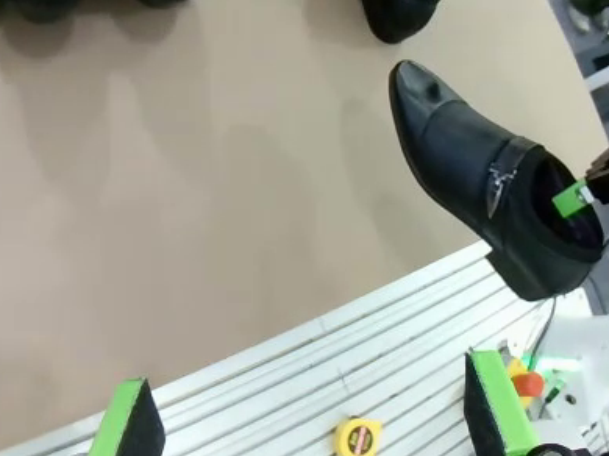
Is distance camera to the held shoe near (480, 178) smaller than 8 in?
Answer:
No.
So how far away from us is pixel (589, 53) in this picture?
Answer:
Pixel (589, 53) sits about 259.7 cm away.
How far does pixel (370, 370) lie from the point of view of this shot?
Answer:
Roughly 75.3 cm.
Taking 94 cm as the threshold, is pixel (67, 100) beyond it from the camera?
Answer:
No.
